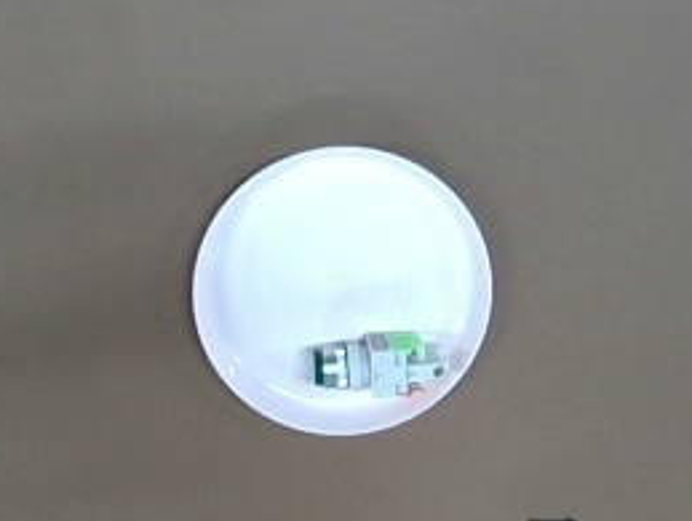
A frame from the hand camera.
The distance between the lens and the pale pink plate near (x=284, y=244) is 64 cm.
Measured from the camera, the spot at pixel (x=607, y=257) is 67 cm away.
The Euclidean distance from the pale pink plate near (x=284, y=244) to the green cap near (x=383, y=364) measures 10 cm.
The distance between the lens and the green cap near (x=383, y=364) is 66 cm.
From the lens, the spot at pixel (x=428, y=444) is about 69 cm away.
